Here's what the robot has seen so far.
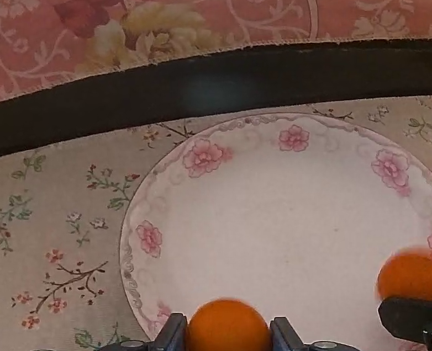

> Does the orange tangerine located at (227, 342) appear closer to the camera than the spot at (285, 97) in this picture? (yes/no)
yes
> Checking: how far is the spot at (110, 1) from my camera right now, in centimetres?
25.3
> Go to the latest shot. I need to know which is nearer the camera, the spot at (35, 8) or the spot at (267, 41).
spot at (35, 8)
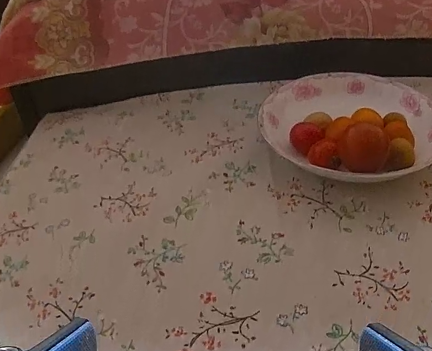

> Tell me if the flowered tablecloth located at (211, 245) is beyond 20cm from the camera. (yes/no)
yes
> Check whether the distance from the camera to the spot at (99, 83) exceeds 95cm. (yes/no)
no
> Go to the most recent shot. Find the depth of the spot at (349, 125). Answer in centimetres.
32.0
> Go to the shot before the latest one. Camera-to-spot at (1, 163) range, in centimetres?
29.2
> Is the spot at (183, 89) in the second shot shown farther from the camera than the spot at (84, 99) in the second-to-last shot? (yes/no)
yes
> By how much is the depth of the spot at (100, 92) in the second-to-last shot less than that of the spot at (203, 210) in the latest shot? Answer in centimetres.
5.9
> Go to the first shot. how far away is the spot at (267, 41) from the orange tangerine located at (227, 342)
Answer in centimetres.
22.0
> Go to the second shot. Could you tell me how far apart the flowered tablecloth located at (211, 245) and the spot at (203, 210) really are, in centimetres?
4.1
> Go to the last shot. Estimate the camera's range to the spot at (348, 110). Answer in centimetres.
42.7
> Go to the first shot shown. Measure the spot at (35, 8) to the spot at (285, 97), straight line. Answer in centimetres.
19.7
